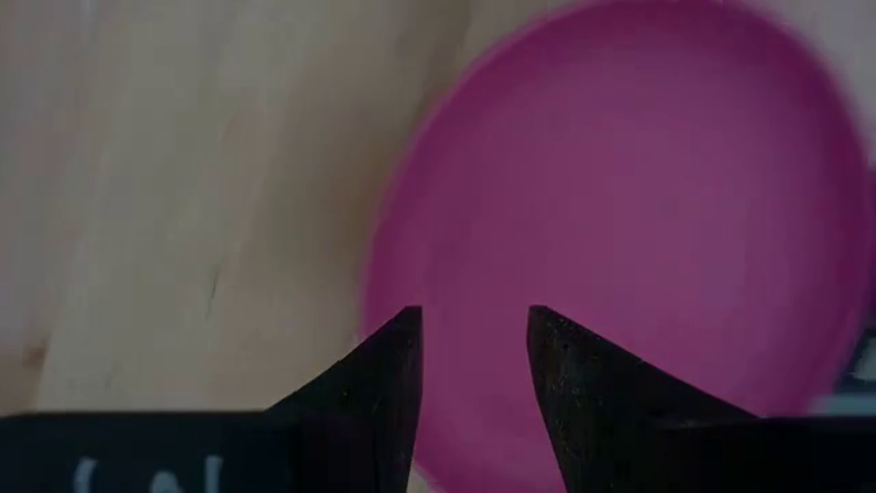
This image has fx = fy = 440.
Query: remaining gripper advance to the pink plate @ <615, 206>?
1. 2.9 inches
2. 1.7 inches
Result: 1. 2.9 inches
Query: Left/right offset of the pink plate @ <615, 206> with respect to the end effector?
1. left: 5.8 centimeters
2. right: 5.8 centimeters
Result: 2. right: 5.8 centimeters
